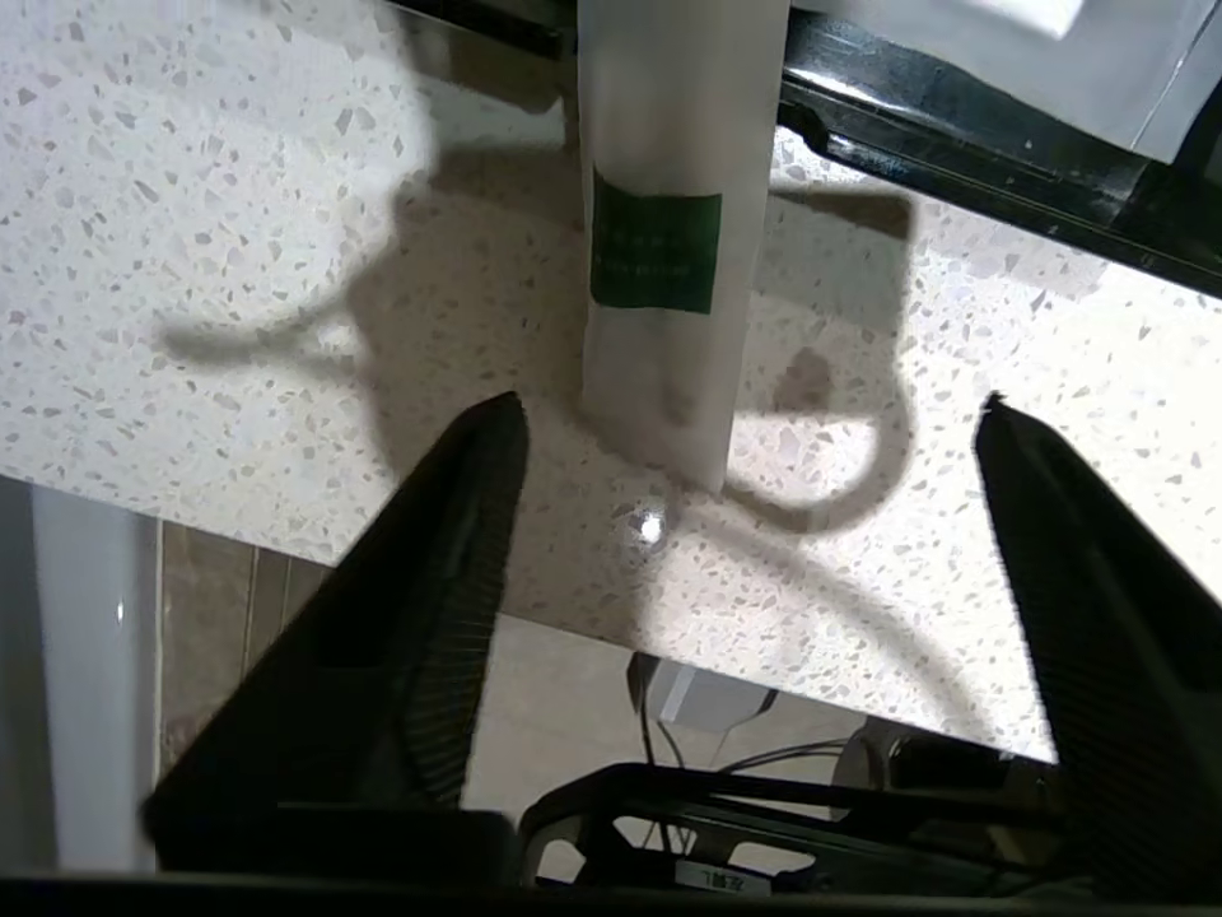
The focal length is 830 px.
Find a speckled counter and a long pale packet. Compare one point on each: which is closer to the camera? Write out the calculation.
Speckled counter: pixel (190, 255), depth ~ 19.8 cm
Long pale packet: pixel (661, 231), depth ~ 15.1 cm
Comparison: 15.1 < 19.8
Closer to the camera: long pale packet
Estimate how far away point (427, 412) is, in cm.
21.6
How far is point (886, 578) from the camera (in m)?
0.236
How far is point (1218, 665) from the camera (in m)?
0.077
